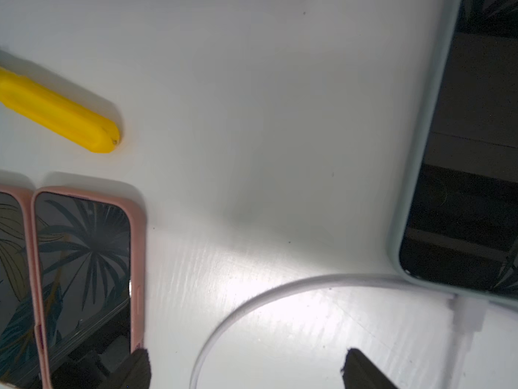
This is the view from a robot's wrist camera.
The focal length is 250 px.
Question: Looking at the image, is the phone at column 495, row 161 situated on the gripper's left or right?
Answer: Right

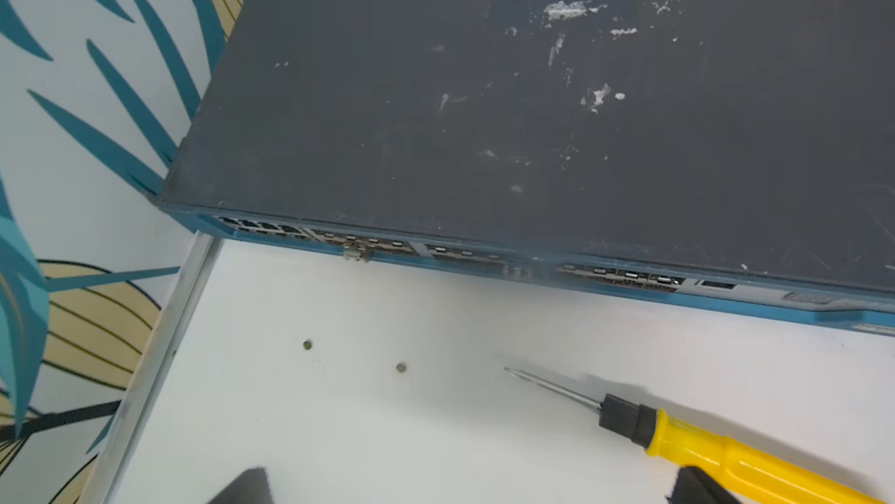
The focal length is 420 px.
Question: Looking at the image, is the yellow screwdriver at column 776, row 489 situated on the gripper's left or right?
Answer: Right

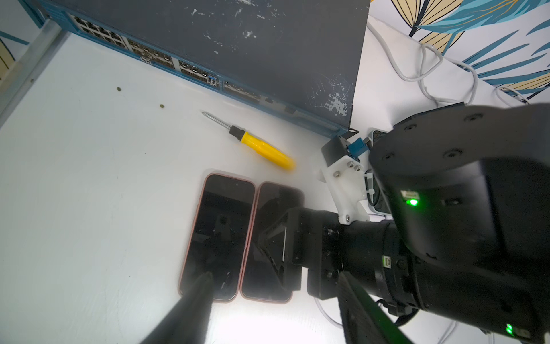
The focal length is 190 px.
Question: Looking at the image, is the yellow-handled screwdriver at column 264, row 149 situated on the gripper's left or right?
Answer: Left

